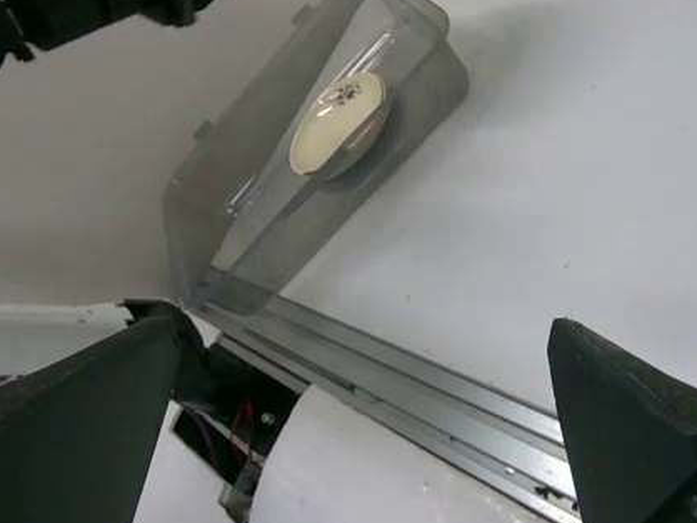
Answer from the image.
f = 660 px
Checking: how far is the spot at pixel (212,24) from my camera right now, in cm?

Its depth is about 93.3 centimeters.

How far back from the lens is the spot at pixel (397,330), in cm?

Somewhere near 59.8 centimeters.

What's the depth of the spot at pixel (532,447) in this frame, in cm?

Depth: 45.0 centimeters.

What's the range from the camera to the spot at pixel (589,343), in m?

Depth: 0.121 meters.

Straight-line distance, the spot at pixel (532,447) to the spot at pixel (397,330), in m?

About 0.182 meters apart.

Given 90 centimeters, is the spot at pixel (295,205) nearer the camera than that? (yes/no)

yes

